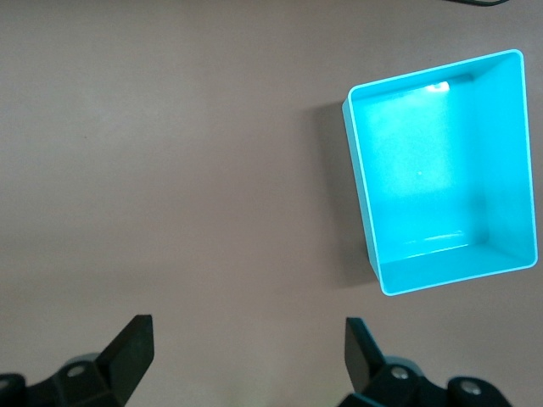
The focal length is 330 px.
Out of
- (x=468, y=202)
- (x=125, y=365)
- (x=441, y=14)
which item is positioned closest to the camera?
(x=125, y=365)

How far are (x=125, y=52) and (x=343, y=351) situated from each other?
0.670 metres

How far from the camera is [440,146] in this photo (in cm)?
56.3

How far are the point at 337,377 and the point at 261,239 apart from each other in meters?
0.323

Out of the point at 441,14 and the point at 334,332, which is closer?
the point at 441,14

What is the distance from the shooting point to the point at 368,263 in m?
0.605

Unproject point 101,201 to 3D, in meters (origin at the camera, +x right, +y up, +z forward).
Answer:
(-0.311, 0.006, 0.590)

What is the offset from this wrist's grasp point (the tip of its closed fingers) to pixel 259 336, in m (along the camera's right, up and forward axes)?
(-0.017, -0.195, 0.472)

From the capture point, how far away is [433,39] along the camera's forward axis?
1.746ft

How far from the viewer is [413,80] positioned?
1.631 feet

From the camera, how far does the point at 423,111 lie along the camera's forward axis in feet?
1.812

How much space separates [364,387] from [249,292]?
52.1cm

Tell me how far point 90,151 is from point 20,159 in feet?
0.420

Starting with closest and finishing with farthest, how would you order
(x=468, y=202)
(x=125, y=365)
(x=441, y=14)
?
(x=125, y=365) → (x=441, y=14) → (x=468, y=202)

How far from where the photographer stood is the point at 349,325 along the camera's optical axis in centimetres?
14.0

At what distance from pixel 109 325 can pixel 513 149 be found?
0.764 m

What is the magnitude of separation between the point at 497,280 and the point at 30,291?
2.904 feet

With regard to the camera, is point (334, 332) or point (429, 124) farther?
point (334, 332)

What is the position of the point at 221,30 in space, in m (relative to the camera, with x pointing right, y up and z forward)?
(-0.086, 0.286, 0.534)

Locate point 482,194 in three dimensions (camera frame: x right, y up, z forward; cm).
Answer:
(36.9, 1.8, 57.6)

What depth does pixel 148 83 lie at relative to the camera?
1.809 ft

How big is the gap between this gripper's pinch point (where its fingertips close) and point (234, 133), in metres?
0.444

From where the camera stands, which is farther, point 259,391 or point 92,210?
point 259,391

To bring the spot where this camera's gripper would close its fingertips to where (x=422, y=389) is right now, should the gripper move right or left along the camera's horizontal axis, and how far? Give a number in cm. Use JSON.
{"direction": "right", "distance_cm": 5.6}

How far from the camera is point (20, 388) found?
0.102 metres

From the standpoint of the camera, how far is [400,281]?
527mm

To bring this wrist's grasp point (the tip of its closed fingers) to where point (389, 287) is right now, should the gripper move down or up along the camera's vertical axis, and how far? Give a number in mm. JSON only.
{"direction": "down", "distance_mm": 72}
